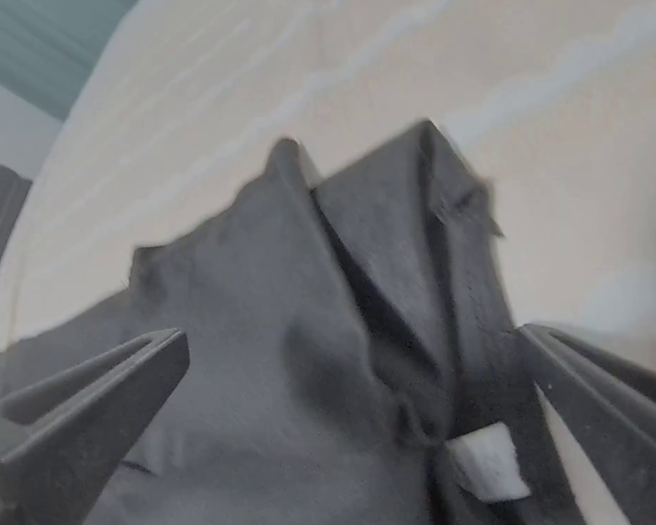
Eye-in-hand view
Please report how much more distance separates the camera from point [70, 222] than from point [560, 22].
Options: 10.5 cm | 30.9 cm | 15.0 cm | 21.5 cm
30.9 cm
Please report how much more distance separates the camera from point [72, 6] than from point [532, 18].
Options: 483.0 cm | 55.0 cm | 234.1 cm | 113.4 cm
113.4 cm
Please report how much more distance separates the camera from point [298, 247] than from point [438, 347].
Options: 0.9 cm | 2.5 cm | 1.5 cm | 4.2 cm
4.2 cm
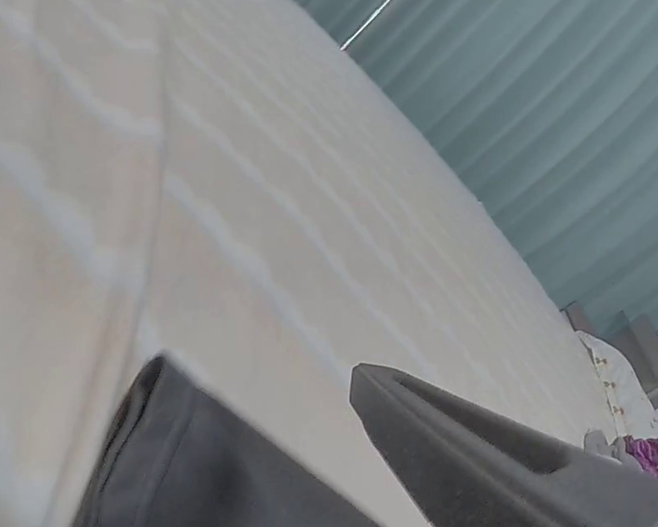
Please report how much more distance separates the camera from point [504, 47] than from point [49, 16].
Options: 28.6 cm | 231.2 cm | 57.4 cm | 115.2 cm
115.2 cm
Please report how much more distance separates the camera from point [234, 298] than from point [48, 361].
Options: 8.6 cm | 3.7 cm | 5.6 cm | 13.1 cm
8.6 cm
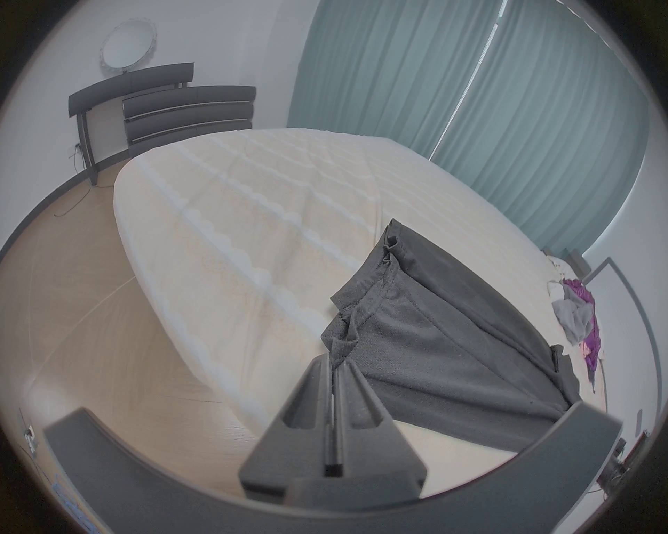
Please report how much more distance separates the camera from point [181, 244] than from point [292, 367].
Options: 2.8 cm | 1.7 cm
2.8 cm
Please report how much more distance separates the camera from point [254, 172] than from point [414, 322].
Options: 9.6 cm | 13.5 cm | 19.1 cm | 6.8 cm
9.6 cm
